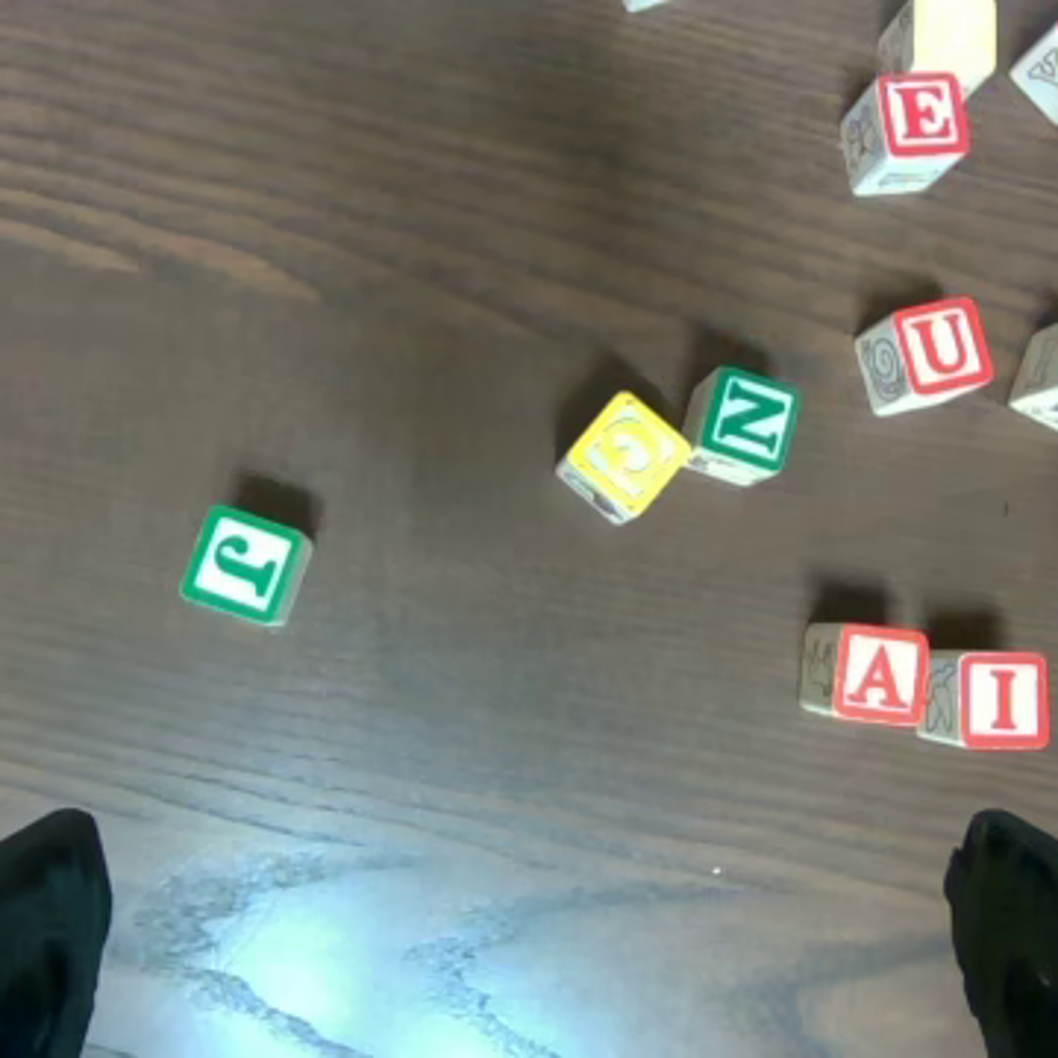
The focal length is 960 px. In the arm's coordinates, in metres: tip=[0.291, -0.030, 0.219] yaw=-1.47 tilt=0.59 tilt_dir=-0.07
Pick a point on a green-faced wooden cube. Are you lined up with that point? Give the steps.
Green-faced wooden cube: at (251, 559)
Where the gripper would land: (439, 713)
Error right in the picture ≈ -0.060 m
Error up in the picture ≈ 0.047 m
Picture right, in the arm's axes = (cos(yaw), sin(yaw)) = (cos(-1.47), sin(-1.47)) = (0.101, -0.995)
Picture up, in the arm's axes = (-sin(yaw), cos(yaw)) = (0.995, 0.101)
Move = error right × picture right + error up × picture up = -0.060 × (0.101, -0.995) + 0.047 × (0.995, 0.101) = (0.041, 0.064) m
Goal = tip + move = (0.291, -0.030) + (0.041, 0.064) = (0.332, 0.034) m
Distance to move = √(0.041² + 0.064²) = 0.076 m
Lined up (within 0.02 m)? 0.076 ≥ 0.02, so no
